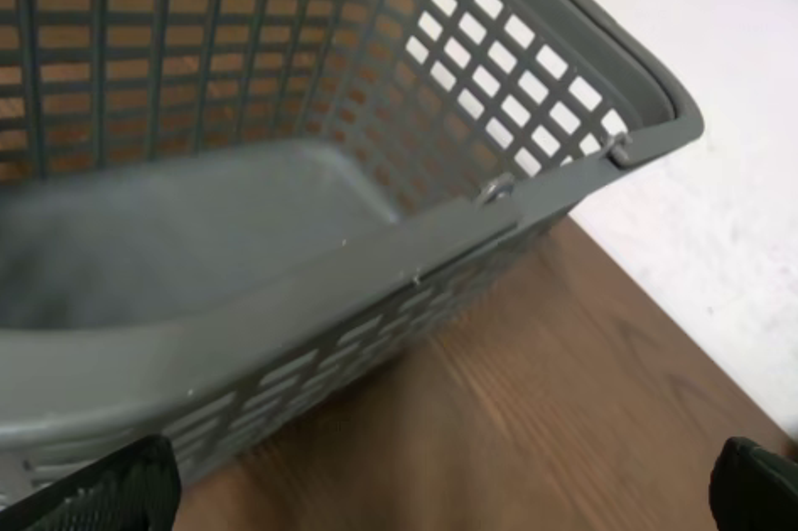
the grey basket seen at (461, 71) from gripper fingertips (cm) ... 39.2
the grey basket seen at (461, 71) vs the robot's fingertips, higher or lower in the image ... higher
